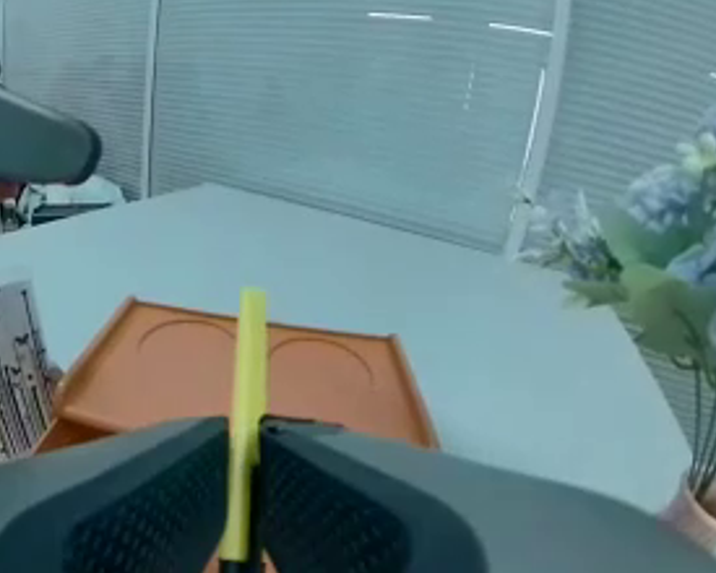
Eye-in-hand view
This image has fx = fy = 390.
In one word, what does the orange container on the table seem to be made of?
Plastic

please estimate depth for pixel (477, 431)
Roughly 0.39 metres

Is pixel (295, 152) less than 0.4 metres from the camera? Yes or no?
No

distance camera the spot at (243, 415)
Roughly 0.12 metres

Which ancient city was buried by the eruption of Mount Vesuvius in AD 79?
Pompeii

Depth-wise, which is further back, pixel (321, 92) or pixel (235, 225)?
Pixel (321, 92)

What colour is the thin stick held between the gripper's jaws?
Yellow-green

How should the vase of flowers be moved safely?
Grip the vase gently around its body and keep it upright so the flowers don't tip it over.

